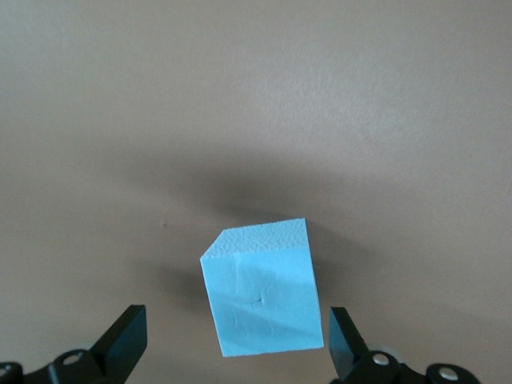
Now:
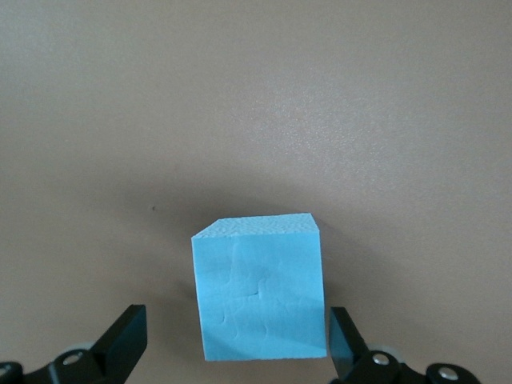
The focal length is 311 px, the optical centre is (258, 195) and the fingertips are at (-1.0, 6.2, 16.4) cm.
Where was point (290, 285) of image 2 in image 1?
[288, 292]
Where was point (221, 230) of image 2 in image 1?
[225, 246]
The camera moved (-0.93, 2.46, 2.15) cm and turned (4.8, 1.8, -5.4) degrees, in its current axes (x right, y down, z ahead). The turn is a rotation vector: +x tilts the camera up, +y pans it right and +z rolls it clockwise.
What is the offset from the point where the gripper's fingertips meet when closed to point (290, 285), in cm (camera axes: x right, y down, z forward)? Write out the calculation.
Same point in image 1: (288, 292)
Lens distortion: small
With the camera's turn undone = (288, 292) rotated by (-4.8, -1.8, 5.4) degrees = (268, 323)
Shift in y = 323 - 285 = 38 px
Pixels from centre = 323 - 195 = 128 px
Depth = (focal length * move down - pixels from centre * move ahead) / shift = (311 * 2.46 - 128 * 2.15) / 38 = (765.06 - 275.2) / 38 = 489.86 / 38 = 12.9 cm
Right of the camera = (x - centre x) * depth / focal length = (290 - 258) * 12.9 / 311 = 1.3 cm
Down from the camera = (y - centre y) * depth / focal length = (285 - 195) * 12.9 / 311 = 3.7 cm
Offset = (right, down, depth) - fingertips = (1.3, 3.7, 12.9) - (-1.0, 6.2, 16.4) = (2.3, -2.5, -3.5) cm
Between the fingers? no
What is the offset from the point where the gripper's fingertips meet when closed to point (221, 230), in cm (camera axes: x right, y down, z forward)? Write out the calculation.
Same point in image 1: (225, 246)
Lens distortion: small
With the camera's turn undone = (225, 246) rotated by (-4.8, -1.8, 5.4) degrees = (208, 270)
Shift in y = 270 - 230 = 40 px
Pixels from centre = 270 - 195 = 75 px
Depth = (focal length * move down - pixels from centre * move ahead) / shift = (311 * 2.46 - 75 * 2.15) / 40 = (765.06 - 161.25) / 40 = 603.81 / 40 = 15.1 cm
Right of the camera = (x - centre x) * depth / focal length = (221 - 258) * 15.1 / 311 = -1.8 cm
Down from the camera = (y - centre y) * depth / focal length = (230 - 195) * 15.1 / 311 = 1.7 cm
Offset = (right, down, depth) - fingertips = (-1.8, 1.7, 15.1) - (-1.0, 6.2, 16.4) = (-0.8, -4.5, -1.3) cm
Between the fingers? no
